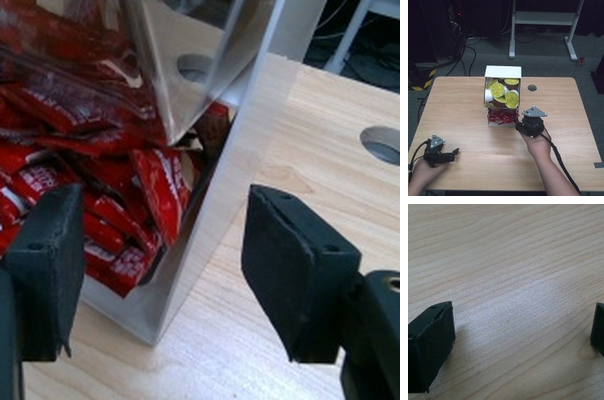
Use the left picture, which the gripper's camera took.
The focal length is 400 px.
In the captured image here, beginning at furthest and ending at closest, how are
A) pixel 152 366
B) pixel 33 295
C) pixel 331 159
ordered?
pixel 331 159 → pixel 152 366 → pixel 33 295

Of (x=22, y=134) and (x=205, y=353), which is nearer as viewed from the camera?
(x=22, y=134)

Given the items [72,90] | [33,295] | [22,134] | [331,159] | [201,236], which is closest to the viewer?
[33,295]

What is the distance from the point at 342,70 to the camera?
1751 mm

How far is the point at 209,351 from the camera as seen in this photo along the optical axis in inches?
8.13

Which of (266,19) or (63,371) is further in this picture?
(63,371)

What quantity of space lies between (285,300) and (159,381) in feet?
0.418

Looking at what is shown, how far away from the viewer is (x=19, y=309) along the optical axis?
0.216ft

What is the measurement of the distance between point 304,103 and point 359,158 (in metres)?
0.074

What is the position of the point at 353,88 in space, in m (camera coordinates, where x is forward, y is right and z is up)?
(0.405, 0.142, 0.106)

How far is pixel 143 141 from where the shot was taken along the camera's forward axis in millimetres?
121

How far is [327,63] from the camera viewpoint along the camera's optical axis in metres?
1.713

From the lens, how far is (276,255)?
0.308ft

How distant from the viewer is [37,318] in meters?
0.071

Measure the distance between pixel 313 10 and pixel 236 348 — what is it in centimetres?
16.0

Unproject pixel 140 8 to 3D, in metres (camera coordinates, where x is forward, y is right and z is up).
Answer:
(0.067, -0.010, 0.033)

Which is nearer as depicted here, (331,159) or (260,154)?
(260,154)

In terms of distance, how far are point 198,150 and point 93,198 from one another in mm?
44

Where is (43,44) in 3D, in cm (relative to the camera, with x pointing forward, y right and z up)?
(9.5, -4.0, 3.9)

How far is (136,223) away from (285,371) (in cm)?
12.6

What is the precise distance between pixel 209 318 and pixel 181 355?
2.6 cm

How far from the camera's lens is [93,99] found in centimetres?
10.9

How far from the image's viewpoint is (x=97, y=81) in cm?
9.9
